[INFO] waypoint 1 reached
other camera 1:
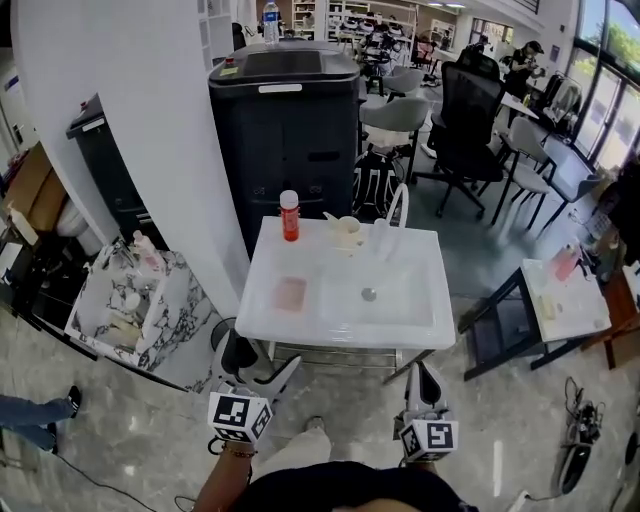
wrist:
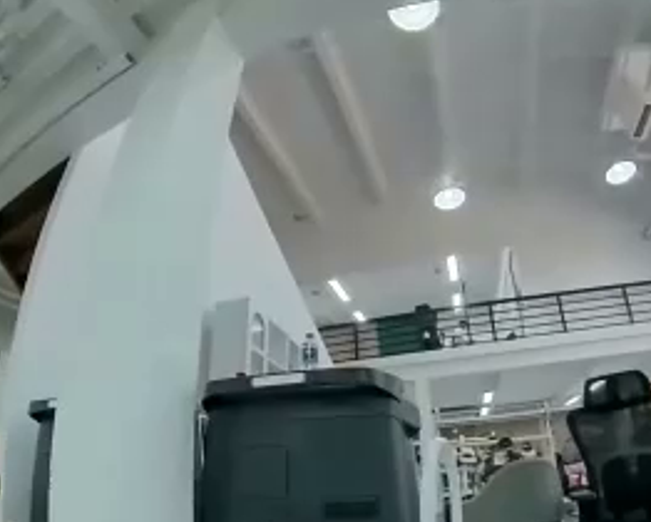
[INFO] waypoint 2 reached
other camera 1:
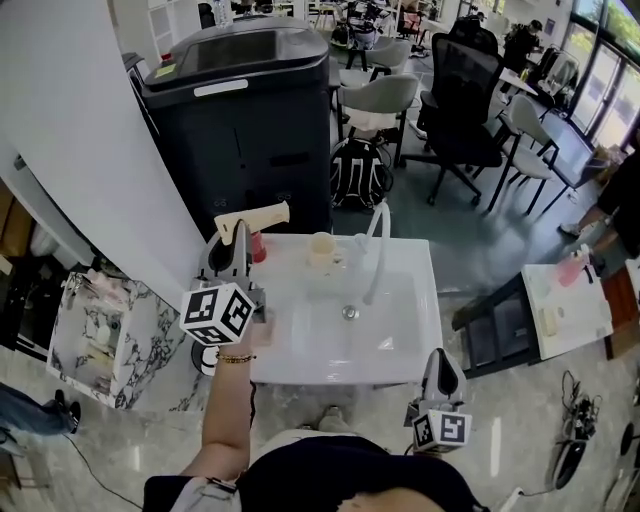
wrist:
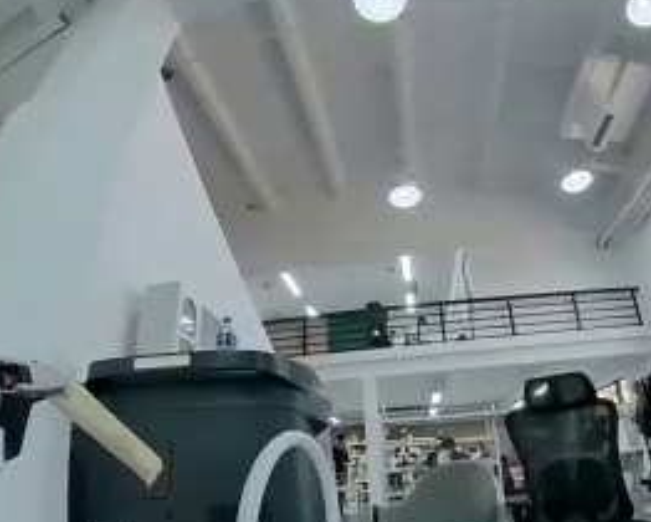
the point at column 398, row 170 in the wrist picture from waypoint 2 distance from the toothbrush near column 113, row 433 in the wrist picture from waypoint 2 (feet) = 23
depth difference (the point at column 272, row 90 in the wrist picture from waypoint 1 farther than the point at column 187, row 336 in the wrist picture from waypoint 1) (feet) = 16
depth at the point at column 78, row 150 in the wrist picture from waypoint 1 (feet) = 6
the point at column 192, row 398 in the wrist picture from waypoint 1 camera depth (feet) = 3
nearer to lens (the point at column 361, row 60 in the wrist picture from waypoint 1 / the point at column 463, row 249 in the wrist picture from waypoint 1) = point at column 361, row 60 in the wrist picture from waypoint 1
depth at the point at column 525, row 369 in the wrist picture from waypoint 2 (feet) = 18
